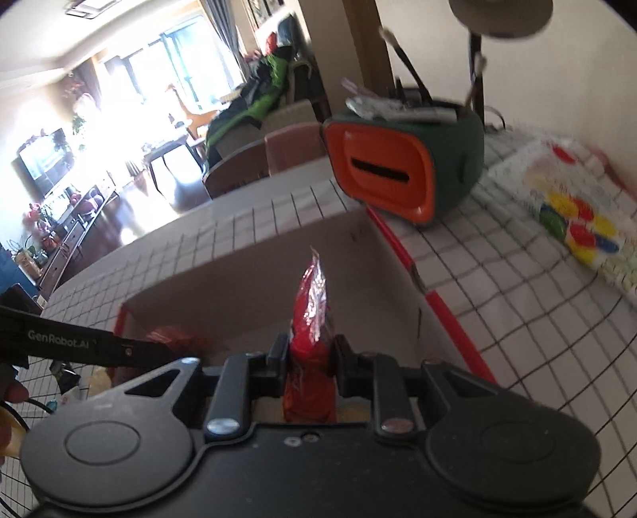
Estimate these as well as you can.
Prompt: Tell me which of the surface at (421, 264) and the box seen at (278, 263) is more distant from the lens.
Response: surface at (421, 264)

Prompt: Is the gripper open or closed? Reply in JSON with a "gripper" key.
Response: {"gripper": "closed"}

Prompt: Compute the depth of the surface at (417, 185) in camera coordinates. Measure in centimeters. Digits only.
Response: 32.9

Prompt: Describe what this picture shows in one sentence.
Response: A black gripper is at a red shiny wrapped packet over an open white box with red edges, on a table with a white checked cloth in a bright living room.

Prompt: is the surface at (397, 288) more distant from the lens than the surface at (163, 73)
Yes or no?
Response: No.

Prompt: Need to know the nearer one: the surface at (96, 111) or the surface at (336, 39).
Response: surface at (336, 39)

